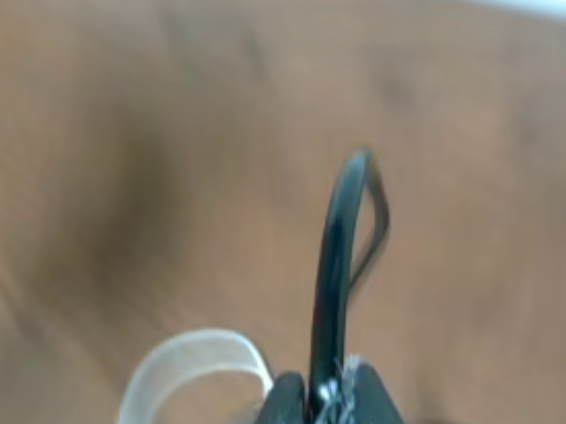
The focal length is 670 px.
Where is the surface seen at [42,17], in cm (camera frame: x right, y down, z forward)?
(-21.7, -17.7, 61.0)

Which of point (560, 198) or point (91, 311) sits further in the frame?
point (91, 311)

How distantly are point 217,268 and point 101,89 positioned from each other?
20.3 cm

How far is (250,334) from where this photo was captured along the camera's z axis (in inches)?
15.61

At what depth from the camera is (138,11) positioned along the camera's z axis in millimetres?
575

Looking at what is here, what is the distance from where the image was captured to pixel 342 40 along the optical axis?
49.1 cm

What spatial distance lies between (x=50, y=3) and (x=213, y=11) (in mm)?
174

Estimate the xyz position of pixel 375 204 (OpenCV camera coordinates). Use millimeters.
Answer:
(58, -5, 414)

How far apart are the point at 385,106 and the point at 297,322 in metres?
0.160

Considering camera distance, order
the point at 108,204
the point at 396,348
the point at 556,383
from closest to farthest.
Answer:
the point at 556,383 < the point at 396,348 < the point at 108,204

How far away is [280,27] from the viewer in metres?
0.516

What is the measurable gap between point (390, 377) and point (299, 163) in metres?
0.156

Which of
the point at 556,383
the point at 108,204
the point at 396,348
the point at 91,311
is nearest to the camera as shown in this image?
the point at 556,383

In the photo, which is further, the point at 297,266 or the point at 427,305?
the point at 297,266

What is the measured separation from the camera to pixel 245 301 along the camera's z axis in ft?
1.339

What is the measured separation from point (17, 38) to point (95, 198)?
0.711 ft

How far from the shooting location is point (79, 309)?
1.442 ft

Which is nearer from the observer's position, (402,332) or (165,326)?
(402,332)

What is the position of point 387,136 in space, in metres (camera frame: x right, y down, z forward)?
(0.070, -0.050, 0.438)

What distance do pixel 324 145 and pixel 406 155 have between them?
0.057m

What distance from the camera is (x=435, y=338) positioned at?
36.3 cm

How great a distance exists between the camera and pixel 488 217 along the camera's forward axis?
15.33 inches

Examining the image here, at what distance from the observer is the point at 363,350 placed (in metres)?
0.371
